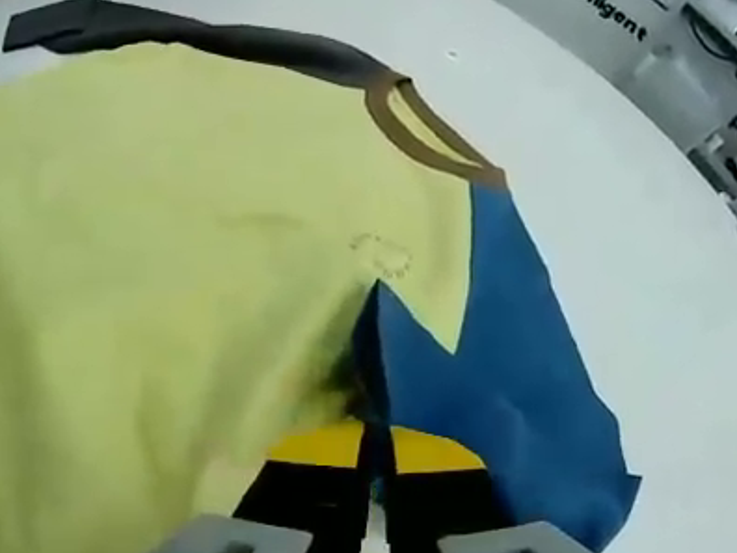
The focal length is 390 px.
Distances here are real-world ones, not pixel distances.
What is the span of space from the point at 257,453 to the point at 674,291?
40.3 centimetres

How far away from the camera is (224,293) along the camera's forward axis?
164 millimetres

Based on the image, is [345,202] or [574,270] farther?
[574,270]

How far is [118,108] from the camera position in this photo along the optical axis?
202mm

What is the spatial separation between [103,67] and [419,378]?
0.30 m

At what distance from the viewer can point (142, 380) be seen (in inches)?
5.26

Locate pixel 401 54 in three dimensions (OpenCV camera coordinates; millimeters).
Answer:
(35, -236, 372)

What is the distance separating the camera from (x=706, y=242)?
0.45 meters

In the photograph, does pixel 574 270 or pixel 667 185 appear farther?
pixel 667 185

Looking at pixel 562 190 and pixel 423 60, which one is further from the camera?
pixel 423 60

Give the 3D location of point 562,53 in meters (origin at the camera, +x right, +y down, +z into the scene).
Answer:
(0.453, -0.507, 0.721)

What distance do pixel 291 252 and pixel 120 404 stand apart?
10.6cm

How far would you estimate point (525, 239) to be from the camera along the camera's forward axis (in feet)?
0.85

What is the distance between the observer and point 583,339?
23.2 cm

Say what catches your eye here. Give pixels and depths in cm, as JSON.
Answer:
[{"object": "yellow shirt", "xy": [123, 283], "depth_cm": 14.9}, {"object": "blue template", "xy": [514, 377], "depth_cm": 19.4}]

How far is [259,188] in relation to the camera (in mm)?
204

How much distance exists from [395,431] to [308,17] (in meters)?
0.42

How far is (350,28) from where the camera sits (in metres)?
0.37
